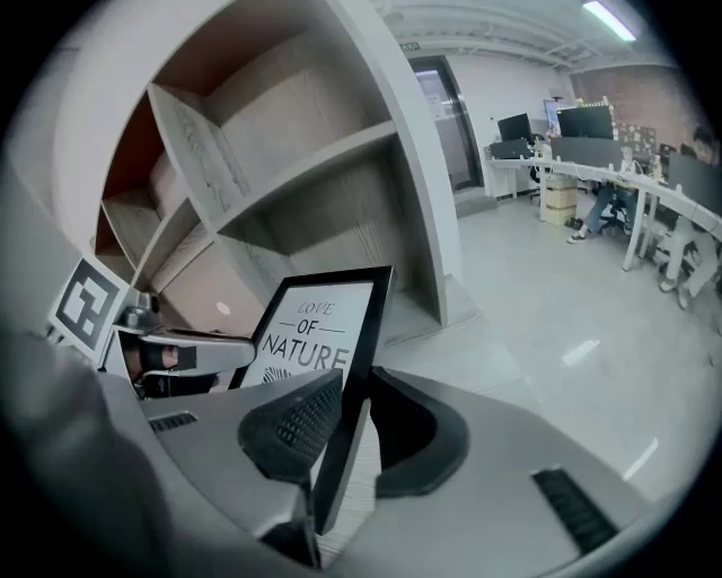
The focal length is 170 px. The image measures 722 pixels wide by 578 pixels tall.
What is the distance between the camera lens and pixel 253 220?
0.251 metres

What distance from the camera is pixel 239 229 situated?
0.216 metres

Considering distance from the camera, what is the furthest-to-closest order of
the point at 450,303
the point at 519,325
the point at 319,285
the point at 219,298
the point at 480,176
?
the point at 480,176
the point at 519,325
the point at 219,298
the point at 450,303
the point at 319,285

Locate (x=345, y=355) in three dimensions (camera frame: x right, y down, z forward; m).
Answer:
(-0.013, 0.053, 0.122)

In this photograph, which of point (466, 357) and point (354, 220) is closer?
point (466, 357)

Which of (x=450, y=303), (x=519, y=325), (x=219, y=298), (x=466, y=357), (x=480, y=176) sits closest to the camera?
(x=466, y=357)

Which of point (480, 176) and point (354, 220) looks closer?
point (354, 220)

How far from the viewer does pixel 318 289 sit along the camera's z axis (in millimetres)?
161

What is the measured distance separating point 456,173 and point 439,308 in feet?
10.529

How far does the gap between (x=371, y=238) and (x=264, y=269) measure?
19.9 cm

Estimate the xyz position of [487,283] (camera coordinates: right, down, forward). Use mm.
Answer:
(1272, -8, 1499)

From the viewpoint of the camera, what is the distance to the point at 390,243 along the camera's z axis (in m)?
0.323

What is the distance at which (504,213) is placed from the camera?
2180 millimetres

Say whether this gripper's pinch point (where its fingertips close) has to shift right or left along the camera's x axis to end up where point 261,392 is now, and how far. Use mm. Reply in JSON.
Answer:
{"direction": "left", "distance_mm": 42}

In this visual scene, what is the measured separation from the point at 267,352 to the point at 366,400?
10.3cm

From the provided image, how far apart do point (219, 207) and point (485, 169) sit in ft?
11.698

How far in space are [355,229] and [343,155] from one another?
6.39 inches

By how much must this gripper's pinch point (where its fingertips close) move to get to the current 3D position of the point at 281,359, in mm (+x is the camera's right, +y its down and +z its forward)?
(-65, 14, 30)

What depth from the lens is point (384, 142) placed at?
0.509 ft

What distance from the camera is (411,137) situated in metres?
0.127

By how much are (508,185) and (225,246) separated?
12.900 ft

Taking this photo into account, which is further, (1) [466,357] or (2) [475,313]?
(2) [475,313]

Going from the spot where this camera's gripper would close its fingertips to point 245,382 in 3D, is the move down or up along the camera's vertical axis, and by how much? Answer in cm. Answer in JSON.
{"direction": "down", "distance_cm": 4.1}

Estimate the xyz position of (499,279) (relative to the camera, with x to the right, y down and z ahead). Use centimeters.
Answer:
(140.9, -5.5, 147.7)

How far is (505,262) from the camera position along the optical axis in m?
1.578

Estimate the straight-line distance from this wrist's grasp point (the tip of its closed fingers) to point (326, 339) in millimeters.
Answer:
35

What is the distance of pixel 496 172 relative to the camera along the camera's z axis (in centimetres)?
216.3
